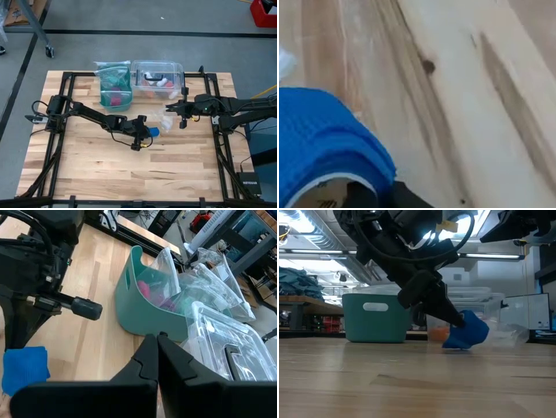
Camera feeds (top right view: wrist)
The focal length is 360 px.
<question>How far are the spot at pixel [517, 193] and the spot at pixel [494, 113] from each other, in inches? Number only.</question>
<answer>1.5</answer>
<question>How far from the camera would you say the spot at pixel [498, 207] is, in inches? Number only.</question>
<answer>6.0</answer>
<question>If I'm looking through this camera, how far away is the spot at pixel [438, 149], in inches? Number only.</question>
<answer>6.5</answer>
<question>Now find how far the spot at pixel [429, 162] is from the spot at pixel [498, 207]. Use inches. Number only.</question>
<answer>1.3</answer>
<question>How far into the scene is the spot at pixel [375, 89], counting from the camera, in inches? Number only.</question>
<answer>7.1</answer>
